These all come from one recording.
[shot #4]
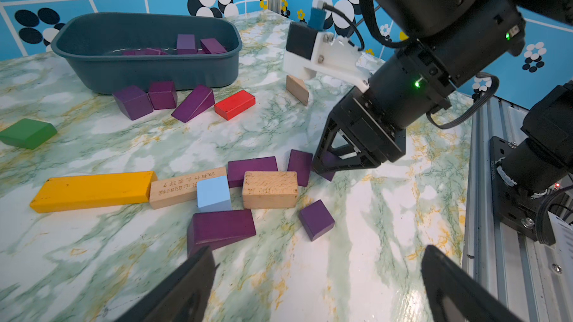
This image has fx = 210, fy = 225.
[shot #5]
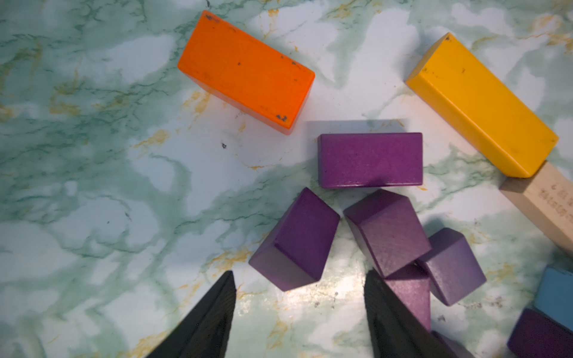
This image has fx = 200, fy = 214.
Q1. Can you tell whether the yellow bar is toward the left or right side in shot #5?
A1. right

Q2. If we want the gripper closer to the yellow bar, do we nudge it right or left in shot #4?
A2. left

